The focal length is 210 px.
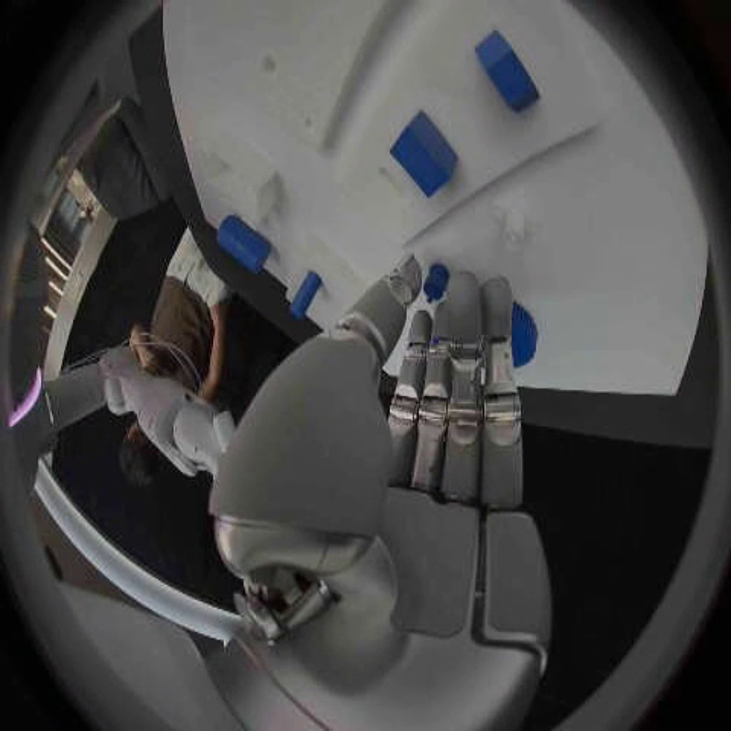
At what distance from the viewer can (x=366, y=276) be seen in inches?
6.88

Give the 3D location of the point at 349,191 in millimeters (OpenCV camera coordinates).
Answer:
(-12, -84, 106)

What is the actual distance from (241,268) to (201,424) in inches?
10.27

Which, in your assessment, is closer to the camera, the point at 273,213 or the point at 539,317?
the point at 539,317

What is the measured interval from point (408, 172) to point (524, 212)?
55 millimetres

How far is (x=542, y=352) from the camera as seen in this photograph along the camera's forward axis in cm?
12.2

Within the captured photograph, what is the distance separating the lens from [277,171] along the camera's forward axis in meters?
0.12

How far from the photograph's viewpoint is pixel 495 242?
0.286 ft

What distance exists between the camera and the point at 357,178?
0.09 meters

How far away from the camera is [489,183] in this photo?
0.216 ft

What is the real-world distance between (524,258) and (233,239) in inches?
10.44

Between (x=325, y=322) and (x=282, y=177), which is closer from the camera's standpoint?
(x=282, y=177)

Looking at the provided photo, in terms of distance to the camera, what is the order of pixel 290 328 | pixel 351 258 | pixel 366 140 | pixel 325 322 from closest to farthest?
pixel 366 140 → pixel 351 258 → pixel 325 322 → pixel 290 328

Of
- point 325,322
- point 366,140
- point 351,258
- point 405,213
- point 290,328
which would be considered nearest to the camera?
point 366,140

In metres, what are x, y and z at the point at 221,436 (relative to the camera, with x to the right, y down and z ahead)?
(-0.246, 0.094, 0.284)

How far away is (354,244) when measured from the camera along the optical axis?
0.488 feet

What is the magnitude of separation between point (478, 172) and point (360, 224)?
3.33 inches

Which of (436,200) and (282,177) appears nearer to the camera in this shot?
(436,200)

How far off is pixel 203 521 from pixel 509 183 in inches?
66.62

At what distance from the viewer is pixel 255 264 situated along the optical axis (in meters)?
0.21

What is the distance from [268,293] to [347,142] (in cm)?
38.3

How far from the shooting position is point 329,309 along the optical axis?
24.8cm

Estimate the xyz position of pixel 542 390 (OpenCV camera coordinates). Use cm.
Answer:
(17.9, 2.0, 16.7)
